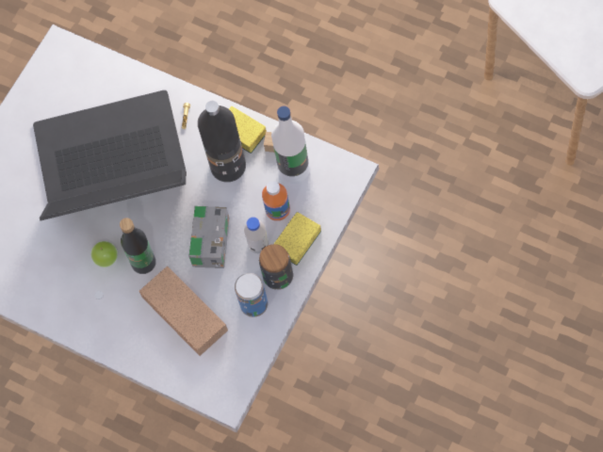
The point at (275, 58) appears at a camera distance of 15.9 ft.
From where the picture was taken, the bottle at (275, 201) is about 11.7 ft away.
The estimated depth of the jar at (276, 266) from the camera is 11.4 ft.
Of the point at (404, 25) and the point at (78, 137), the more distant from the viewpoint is the point at (404, 25).
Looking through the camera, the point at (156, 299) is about 11.6 ft away.
